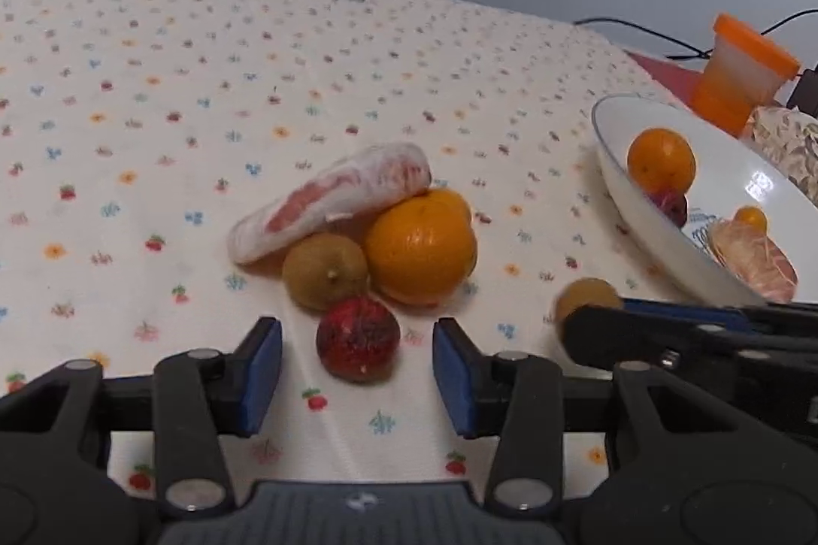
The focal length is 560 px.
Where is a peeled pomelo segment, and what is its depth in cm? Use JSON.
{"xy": [332, 197], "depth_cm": 18.0}
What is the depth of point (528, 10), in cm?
143.2
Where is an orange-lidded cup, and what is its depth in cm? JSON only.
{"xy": [738, 73], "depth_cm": 44.2}
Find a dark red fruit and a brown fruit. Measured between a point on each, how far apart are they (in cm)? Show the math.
Dark red fruit: at (359, 340), depth ≈ 16.0 cm
Brown fruit: at (325, 272), depth ≈ 17.4 cm
Offset across the image ≈ 2.1 cm
Depth offset = 17.4 - 16.0 = 1.4 cm
Straight-line distance = √(offset across the image² + depth offset²) = √(2.1² + 1.4²) = 2.5 cm
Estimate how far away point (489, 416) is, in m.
0.102
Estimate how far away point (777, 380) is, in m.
0.090
